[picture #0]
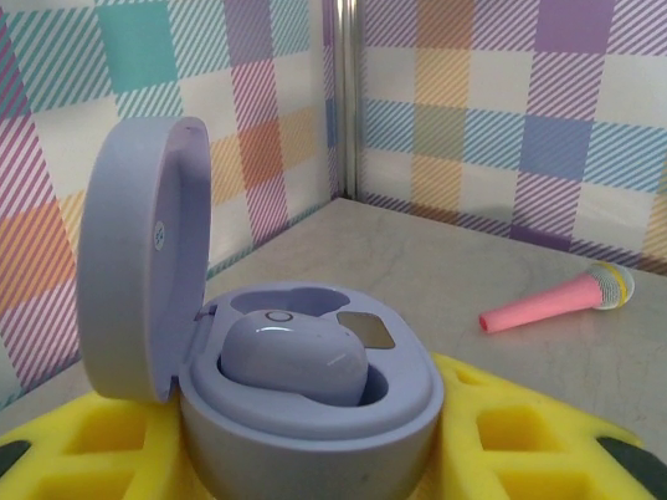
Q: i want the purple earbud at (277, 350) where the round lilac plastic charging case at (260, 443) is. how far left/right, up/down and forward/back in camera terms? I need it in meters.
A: 0.002 meters left, then 0.008 meters down, then 0.008 meters back.
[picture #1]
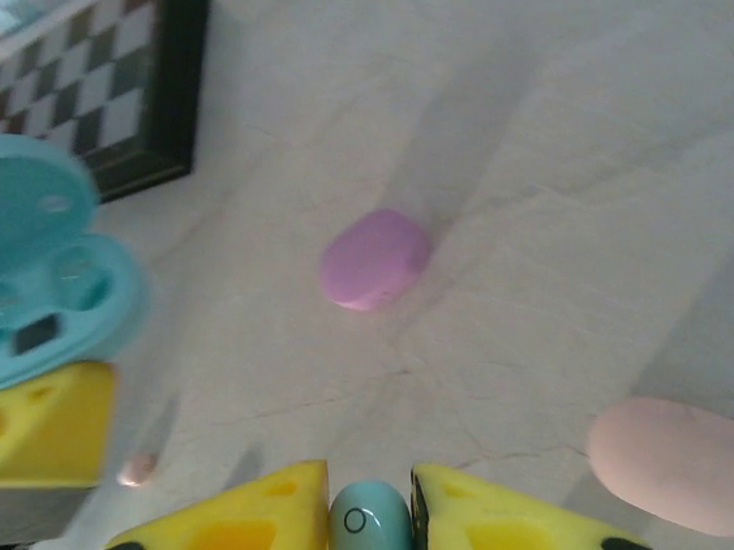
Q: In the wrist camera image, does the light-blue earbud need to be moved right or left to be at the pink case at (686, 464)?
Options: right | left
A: right
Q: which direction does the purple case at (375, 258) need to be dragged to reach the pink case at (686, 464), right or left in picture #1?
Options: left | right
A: right
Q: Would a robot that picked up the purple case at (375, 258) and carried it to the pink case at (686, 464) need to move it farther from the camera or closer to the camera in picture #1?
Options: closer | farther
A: closer
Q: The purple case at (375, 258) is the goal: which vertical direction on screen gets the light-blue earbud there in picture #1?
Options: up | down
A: up
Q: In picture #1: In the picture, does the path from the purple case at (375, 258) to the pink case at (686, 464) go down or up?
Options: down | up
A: down
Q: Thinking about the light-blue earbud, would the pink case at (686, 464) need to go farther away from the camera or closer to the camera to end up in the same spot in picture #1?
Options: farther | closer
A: closer
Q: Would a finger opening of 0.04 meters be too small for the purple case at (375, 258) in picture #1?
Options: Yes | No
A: Yes
